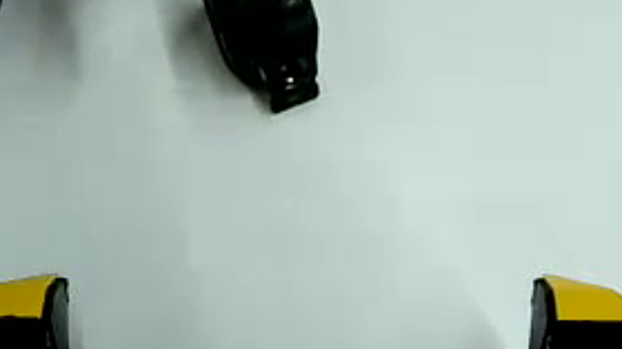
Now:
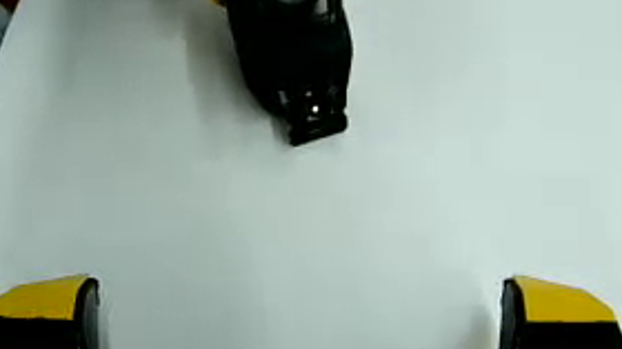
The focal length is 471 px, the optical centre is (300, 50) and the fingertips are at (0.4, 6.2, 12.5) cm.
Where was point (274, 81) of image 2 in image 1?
[252, 59]
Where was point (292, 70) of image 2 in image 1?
[267, 48]
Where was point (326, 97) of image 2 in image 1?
[298, 69]
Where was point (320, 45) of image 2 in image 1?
[291, 23]
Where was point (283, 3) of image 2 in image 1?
out of view
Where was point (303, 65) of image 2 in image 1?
[276, 43]
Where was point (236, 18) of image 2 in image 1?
[213, 7]
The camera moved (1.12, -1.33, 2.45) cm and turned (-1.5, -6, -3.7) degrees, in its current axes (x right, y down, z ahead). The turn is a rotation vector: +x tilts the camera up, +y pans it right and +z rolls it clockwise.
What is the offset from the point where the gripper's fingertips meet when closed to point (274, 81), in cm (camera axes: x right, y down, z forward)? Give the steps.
Match in image 1: (252, 59)
Lens distortion: small
Corrected for the turn = (252, 59) rotated by (1.5, 6, 3.7) degrees = (301, 45)
Disparity in y = 45 − 81 = -36 px
Pixels from centre = 45 − 50 = -5 px
Depth = (focal length × move down − pixels from centre × move ahead) ÷ disparity = (471 × (-1.33) − (-5) × 2.45) ÷ (-36) = (-626.43 − (-12.25)) ÷ (-36) = -614.18 ÷ (-36) = 17.1 cm
Right of the camera = (x − centre x) × depth ÷ focal length = (274 − 300) × 17.1 ÷ 471 = -0.9 cm
Down from the camera = (y − centre y) × depth ÷ focal length = (81 − 50) × 17.1 ÷ 471 = 1.1 cm
Offset = (right, down, depth) − fingertips = (-0.9, 1.1, 17.1) − (0.4, 6.2, 12.5) = (-1.3, -5.1, 4.6) cm
Between the fingers? no
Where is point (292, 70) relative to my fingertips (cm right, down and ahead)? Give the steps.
Match in image 1: (267, 48)
Lens distortion: small
Corrected for the turn = (267, 48) rotated by (1.5, 6, 3.7) degrees = (317, 35)
Disparity in y = 35 − 70 = -35 px
Pixels from centre = 35 − 50 = -15 px
Depth = (focal length × move down − pixels from centre × move ahead) ÷ disparity = (471 × (-1.33) − (-15) × 2.45) ÷ (-35) = (-626.43 − (-36.75)) ÷ (-35) = -589.68 ÷ (-35) = 16.8 cm
Right of the camera = (x − centre x) × depth ÷ focal length = (292 − 300) × 16.8 ÷ 471 = -0.3 cm
Down from the camera = (y − centre y) × depth ÷ focal length = (70 − 50) × 16.8 ÷ 471 = 0.7 cm
Offset = (right, down, depth) − fingertips = (-0.3, 0.7, 16.8) − (0.4, 6.2, 12.5) = (-0.7, -5.5, 4.3) cm
Between the fingers? no
